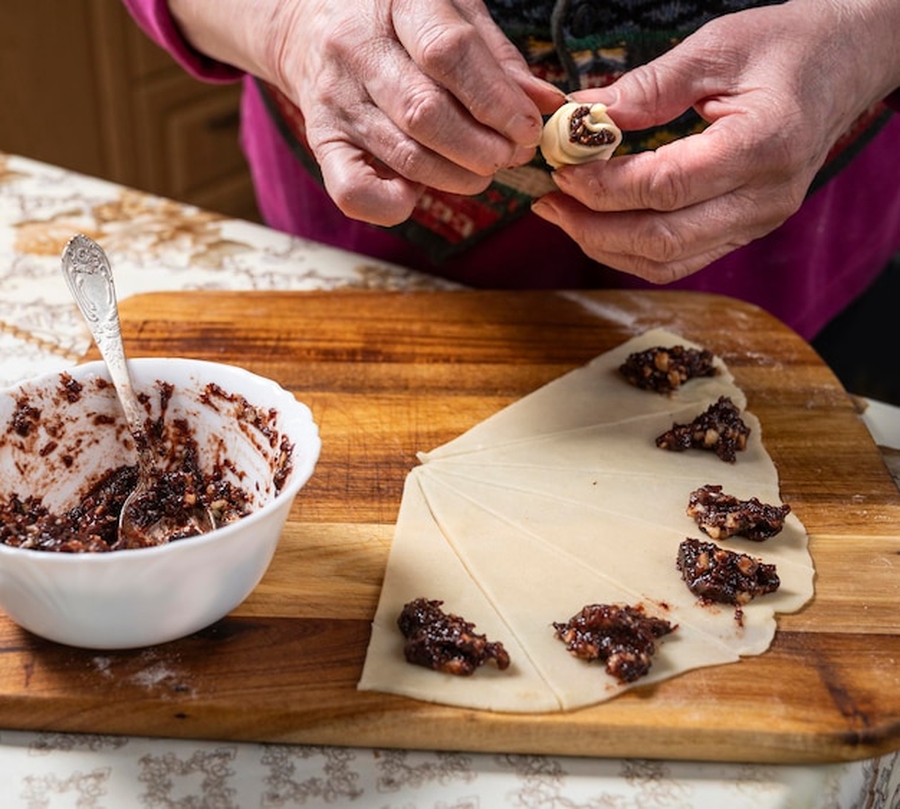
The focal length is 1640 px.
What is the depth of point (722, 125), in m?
0.91
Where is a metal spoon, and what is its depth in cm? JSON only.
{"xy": [111, 349], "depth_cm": 87.0}
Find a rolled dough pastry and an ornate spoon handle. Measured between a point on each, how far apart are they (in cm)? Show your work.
Rolled dough pastry: at (575, 536), depth ≈ 88.0 cm
Ornate spoon handle: at (102, 318), depth ≈ 88.4 cm
Difference across the image ≈ 28.0 cm
Depth difference = 88.4 - 88.0 = 0.4 cm
Straight-line distance = sqrt(difference across the image^2 + depth difference^2) = sqrt(28.0^2 + 0.4^2) = 28.0 cm
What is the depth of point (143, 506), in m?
0.85
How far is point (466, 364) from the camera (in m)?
1.05
